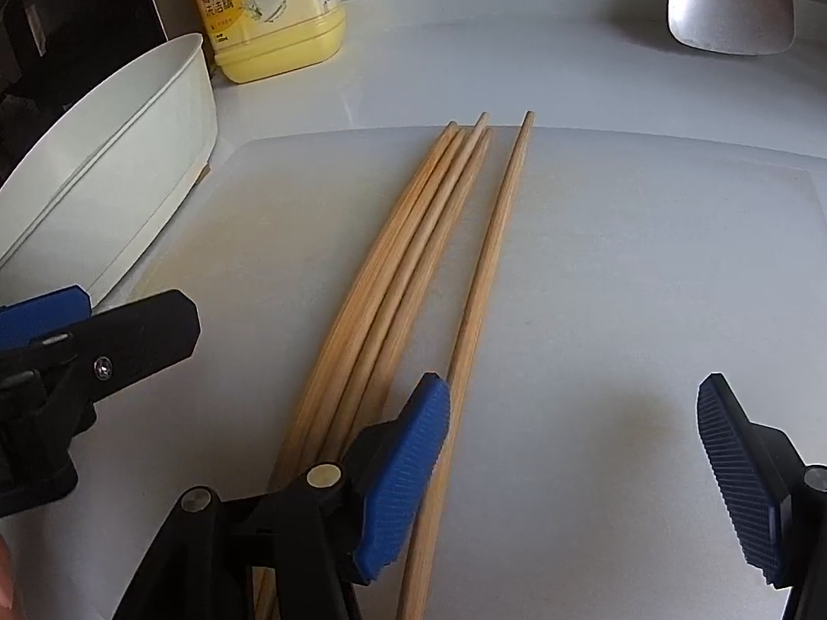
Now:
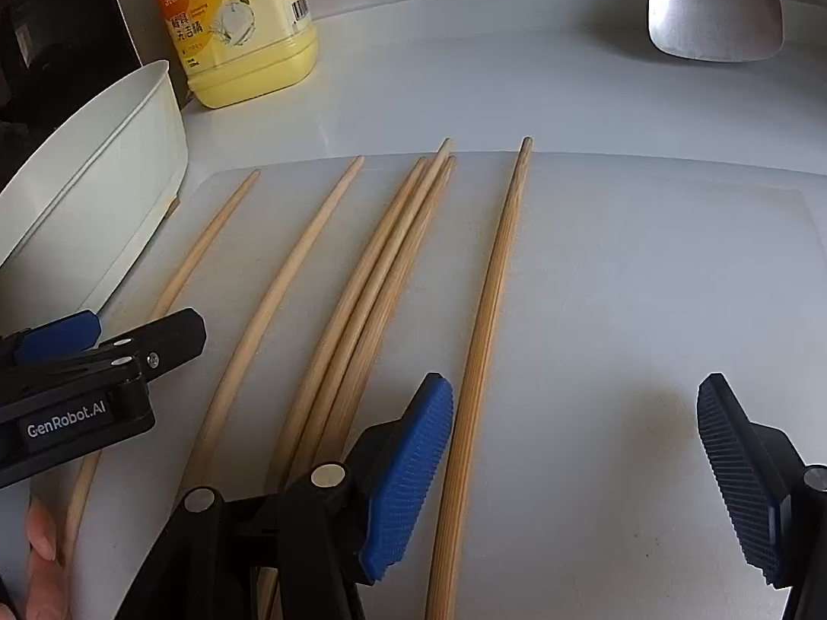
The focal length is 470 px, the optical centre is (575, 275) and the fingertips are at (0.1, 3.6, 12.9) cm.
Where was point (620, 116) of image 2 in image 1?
[639, 100]
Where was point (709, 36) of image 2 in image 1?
[724, 30]
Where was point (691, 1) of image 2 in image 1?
out of view
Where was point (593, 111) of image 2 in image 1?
[613, 95]
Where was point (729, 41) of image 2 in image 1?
[743, 35]
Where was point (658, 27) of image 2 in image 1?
[677, 19]
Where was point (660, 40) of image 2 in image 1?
[679, 32]
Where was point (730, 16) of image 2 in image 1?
[745, 12]
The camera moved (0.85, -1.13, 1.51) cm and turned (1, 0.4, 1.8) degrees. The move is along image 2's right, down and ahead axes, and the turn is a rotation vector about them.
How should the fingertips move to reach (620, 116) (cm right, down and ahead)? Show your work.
In image 1: (639, 100)
Lens distortion: too large to triangulate
Estimated depth ~ 24.7 cm
Right of the camera ~ 2.5 cm
Down from the camera ~ -8.8 cm
Offset = (right, down, depth) - fingertips = (2.5, -8.8, 24.7) - (0.1, 3.6, 12.9) = (2.4, -12.4, 11.8) cm
Is that point where the fingertips would close? no
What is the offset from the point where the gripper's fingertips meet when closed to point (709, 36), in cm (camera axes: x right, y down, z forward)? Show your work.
In image 1: (724, 30)
Lens distortion: too large to triangulate
Estimated depth ~ 27.4 cm
Right of the camera ~ 8.9 cm
Down from the camera ~ -15.9 cm
Offset = (right, down, depth) - fingertips = (8.9, -15.9, 27.4) - (0.1, 3.6, 12.9) = (8.8, -19.5, 14.5) cm
Is that point where the fingertips would close? no
